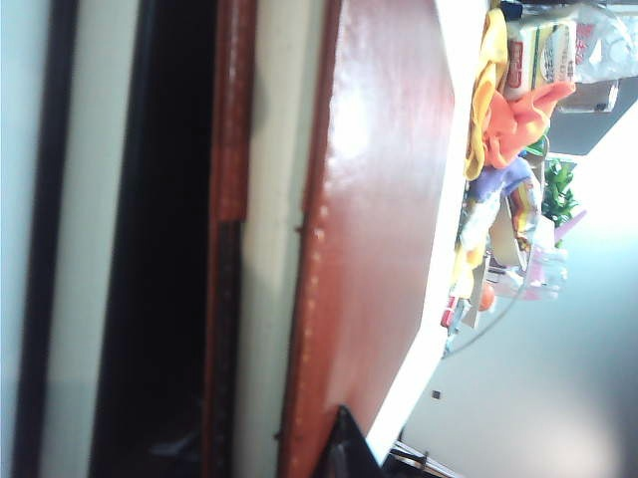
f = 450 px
Please compare the spot at pixel (618, 410) and the spot at pixel (517, 98) and say which is nearer to the camera. -> The spot at pixel (517, 98)
Find the depth of the spot at pixel (579, 23). [centimeters] -> 70.3 cm
Depth ordering question: the spot at pixel (614, 46) in front of the spot at pixel (9, 221) relative to the camera? Return a boolean. -> False
